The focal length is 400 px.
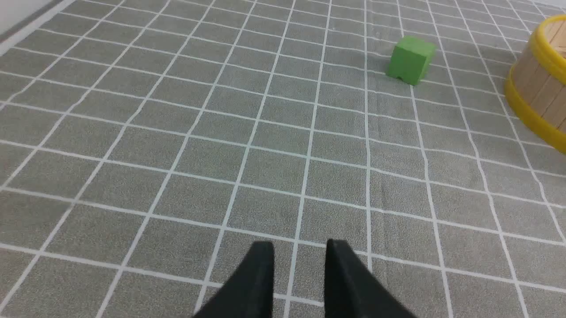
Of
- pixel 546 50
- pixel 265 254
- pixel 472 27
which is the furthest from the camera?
pixel 472 27

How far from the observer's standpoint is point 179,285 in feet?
0.727

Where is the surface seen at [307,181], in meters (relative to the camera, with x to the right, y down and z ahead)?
(0.016, 0.013, 0.292)

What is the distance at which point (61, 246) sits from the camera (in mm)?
229

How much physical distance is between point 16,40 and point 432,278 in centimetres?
40.8

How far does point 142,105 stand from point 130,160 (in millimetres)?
64

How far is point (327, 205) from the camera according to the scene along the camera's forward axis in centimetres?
27.9

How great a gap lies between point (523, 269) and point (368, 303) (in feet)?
0.764

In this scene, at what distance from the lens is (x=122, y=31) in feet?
1.342

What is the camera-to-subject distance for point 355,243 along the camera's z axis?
25.9cm

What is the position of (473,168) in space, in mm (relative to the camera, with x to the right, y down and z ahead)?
(155, 4, 329)

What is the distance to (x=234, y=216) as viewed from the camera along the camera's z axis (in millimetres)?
261

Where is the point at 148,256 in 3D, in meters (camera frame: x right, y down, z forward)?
(-0.079, 0.054, 0.232)

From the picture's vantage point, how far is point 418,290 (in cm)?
24.0

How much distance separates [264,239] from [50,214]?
5.12 inches

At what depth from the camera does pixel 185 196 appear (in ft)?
0.875

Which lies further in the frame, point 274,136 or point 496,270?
point 274,136

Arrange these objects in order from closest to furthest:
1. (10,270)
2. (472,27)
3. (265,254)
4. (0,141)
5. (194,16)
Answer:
(265,254) → (10,270) → (0,141) → (194,16) → (472,27)

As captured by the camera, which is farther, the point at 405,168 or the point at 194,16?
the point at 194,16

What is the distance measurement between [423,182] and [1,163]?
29.9cm

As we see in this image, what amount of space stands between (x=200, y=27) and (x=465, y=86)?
0.956 ft

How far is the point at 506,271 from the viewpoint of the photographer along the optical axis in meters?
0.259
